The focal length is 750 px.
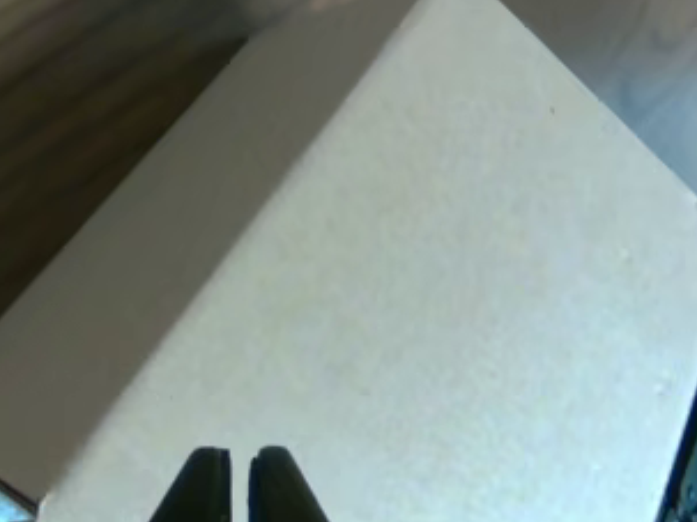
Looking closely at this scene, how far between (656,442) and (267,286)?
0.133 m

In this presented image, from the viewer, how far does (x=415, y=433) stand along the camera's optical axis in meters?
0.193

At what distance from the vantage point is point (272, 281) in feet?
0.578

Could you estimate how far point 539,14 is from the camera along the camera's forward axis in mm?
464

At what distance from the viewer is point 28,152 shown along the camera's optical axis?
0.232 metres

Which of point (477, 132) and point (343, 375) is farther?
point (477, 132)

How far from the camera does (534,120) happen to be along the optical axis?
23.9 cm

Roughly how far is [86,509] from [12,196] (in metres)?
0.126

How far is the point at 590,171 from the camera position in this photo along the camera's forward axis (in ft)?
0.808

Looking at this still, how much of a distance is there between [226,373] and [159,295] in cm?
2.5

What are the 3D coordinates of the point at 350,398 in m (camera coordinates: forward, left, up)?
(0.185, 0.000, -0.033)

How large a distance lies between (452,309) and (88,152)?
0.437 ft

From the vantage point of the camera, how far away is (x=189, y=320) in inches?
6.33

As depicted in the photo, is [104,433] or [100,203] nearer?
[104,433]

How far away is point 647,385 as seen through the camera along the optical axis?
9.43 inches

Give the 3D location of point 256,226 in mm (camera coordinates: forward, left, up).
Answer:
(175, 22, 8)

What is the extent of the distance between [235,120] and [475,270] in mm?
86

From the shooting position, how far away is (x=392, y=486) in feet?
0.611

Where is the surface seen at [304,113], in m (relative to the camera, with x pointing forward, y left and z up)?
(0.205, 0.013, 0.041)

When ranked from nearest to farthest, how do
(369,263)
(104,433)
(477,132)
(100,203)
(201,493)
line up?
1. (201,493)
2. (104,433)
3. (369,263)
4. (477,132)
5. (100,203)

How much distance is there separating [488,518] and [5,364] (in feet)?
0.436

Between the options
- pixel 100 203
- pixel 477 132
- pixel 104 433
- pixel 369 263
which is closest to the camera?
pixel 104 433

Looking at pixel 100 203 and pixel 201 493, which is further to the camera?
pixel 100 203
